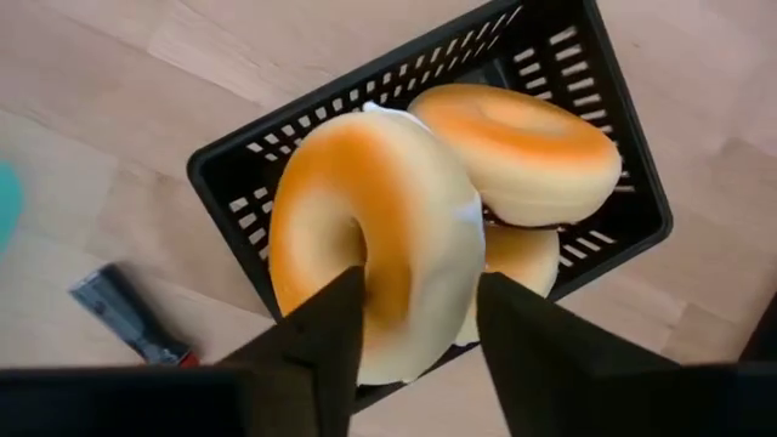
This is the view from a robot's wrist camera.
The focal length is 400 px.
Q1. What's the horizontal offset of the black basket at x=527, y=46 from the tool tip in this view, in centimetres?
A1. I need to move sideways to line up with the black basket at x=527, y=46, and the move is 5.3 cm right.

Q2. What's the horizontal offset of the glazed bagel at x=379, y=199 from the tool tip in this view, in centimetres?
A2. I need to move sideways to line up with the glazed bagel at x=379, y=199, and the move is 1.2 cm left.

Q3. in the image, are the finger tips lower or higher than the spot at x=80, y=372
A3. In the image, the finger tips appear higher than the spot at x=80, y=372.

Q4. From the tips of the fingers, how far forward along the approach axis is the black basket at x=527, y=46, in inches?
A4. To be level with the black basket at x=527, y=46, the gripper must still advance 3.8 in.

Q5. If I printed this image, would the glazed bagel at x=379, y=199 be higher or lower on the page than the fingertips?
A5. The glazed bagel at x=379, y=199 is higher in the image.

